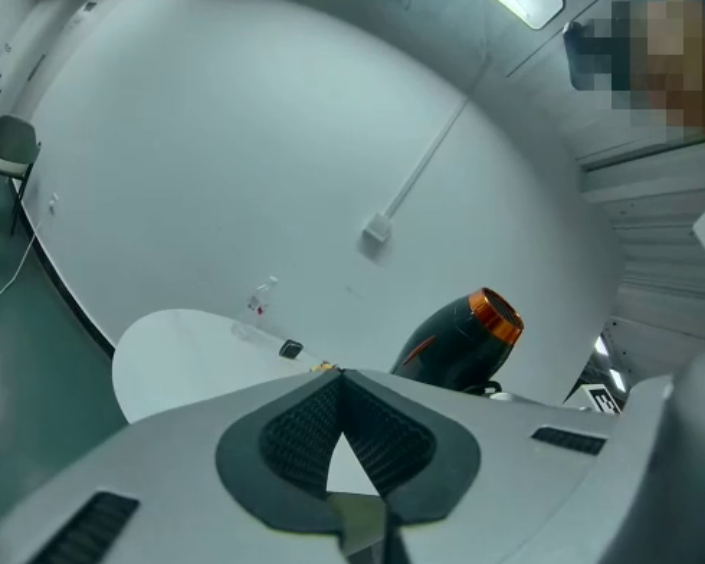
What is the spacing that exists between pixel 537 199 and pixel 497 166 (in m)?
0.326

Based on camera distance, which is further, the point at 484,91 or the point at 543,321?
the point at 543,321

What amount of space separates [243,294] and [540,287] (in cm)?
149.2

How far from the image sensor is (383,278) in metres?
0.877

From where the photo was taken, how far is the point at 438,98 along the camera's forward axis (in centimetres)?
79.3

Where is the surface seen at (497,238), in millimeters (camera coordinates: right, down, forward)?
(697, -200, 921)

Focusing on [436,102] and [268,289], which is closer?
[268,289]

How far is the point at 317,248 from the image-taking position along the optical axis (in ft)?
2.718

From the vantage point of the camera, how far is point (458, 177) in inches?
33.72

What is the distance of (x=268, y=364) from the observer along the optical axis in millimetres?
647

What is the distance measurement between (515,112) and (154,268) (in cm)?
201.6

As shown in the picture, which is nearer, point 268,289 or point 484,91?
point 268,289

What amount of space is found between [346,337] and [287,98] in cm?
105.7

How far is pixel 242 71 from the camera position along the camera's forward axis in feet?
2.187

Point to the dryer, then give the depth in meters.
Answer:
[458,343], 0.174 meters

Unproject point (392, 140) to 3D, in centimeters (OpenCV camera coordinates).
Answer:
(17.1, -59.8, 80.0)

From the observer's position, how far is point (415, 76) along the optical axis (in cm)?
76.5

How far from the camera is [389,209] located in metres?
0.837
